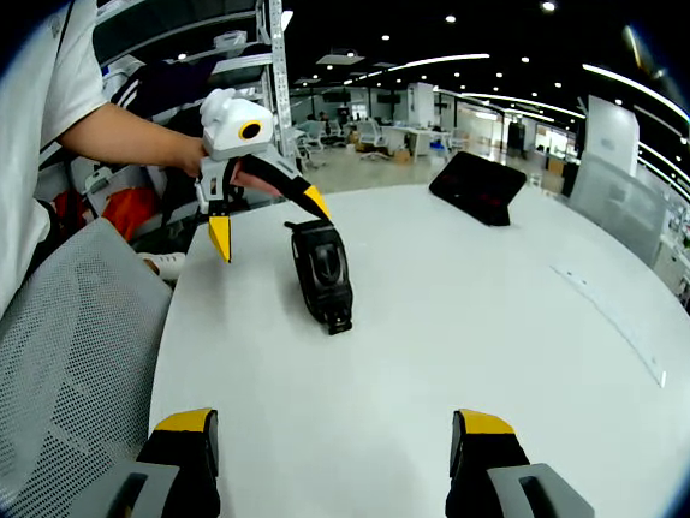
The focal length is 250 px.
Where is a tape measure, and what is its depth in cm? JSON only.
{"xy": [322, 273], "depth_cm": 22.6}
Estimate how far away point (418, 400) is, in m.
0.18
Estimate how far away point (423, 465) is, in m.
0.14
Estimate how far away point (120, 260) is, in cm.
23.9
